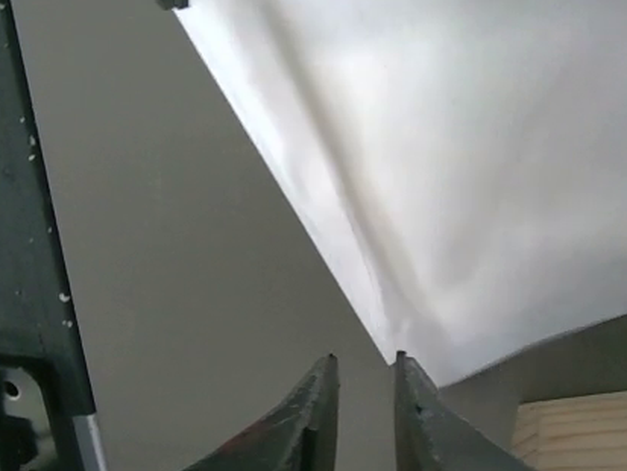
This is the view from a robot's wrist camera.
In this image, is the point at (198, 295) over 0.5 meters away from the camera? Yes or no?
No.

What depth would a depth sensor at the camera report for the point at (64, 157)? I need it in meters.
0.21 meters.

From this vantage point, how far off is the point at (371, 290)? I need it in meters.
0.18 meters.

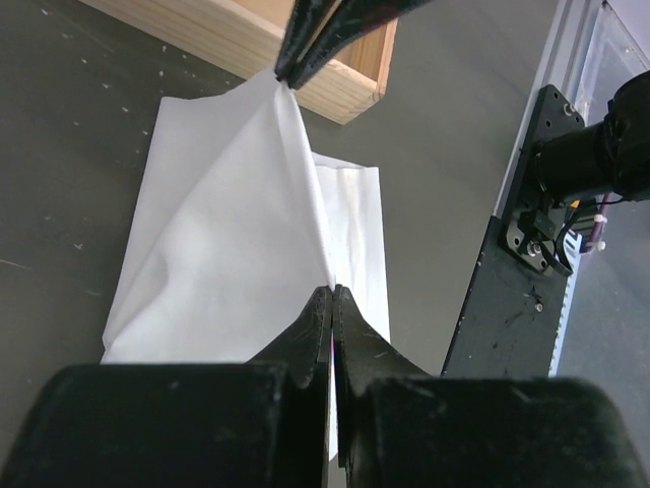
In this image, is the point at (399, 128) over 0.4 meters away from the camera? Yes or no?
No.

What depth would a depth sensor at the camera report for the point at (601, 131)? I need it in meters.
0.32 meters.

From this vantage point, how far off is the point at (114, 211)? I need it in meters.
0.21 meters.

